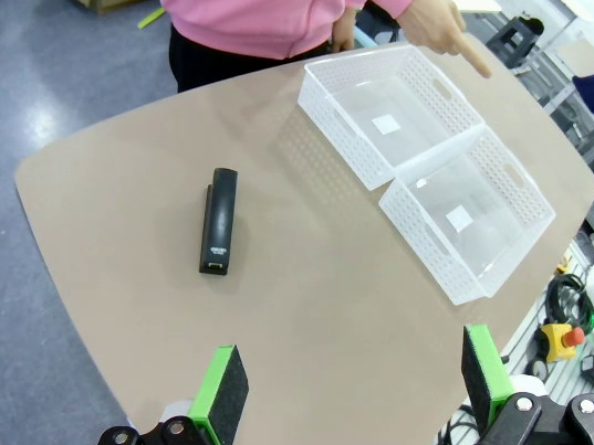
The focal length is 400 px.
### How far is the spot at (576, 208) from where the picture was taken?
Somewhere near 31.4 inches.

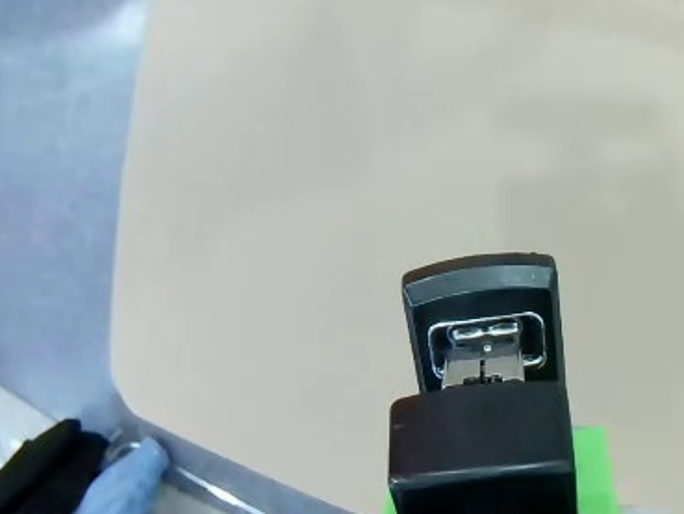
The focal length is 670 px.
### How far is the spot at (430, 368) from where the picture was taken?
Somewhere near 5.2 inches.

